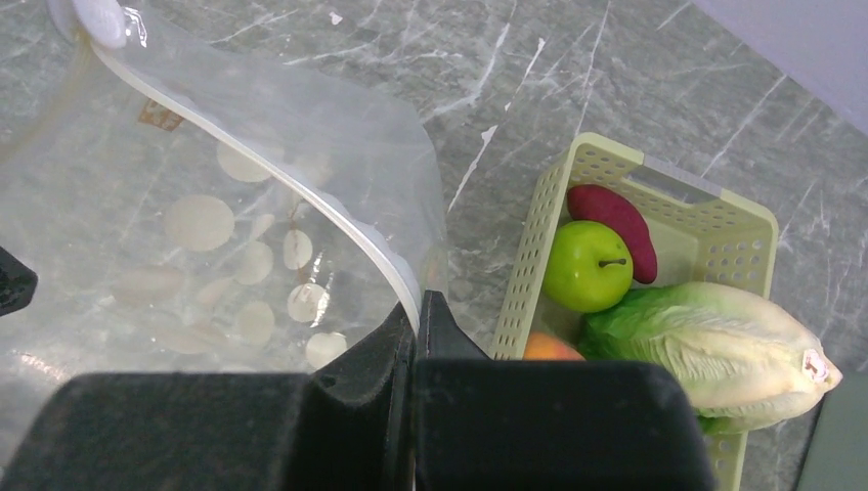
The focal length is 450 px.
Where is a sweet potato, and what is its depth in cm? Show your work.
Pixel: (614, 217)
Edges: (577, 186), (657, 265)
Size in pixels = √((657 − 577)² + (265 − 186)²) = 112 px
Physical size ≈ 10.5 cm
Depth = focal length × physical size / size in pixels = 450 × 10.5 / 112 = 42.2 cm
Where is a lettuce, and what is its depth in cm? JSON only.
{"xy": [717, 349], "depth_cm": 28.9}
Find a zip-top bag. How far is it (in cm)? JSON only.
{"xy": [205, 215], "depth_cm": 35.5}
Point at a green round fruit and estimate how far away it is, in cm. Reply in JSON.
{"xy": [586, 266], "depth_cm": 35.5}
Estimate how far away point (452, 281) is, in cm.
40.1
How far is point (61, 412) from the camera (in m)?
0.03
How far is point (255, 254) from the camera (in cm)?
35.7
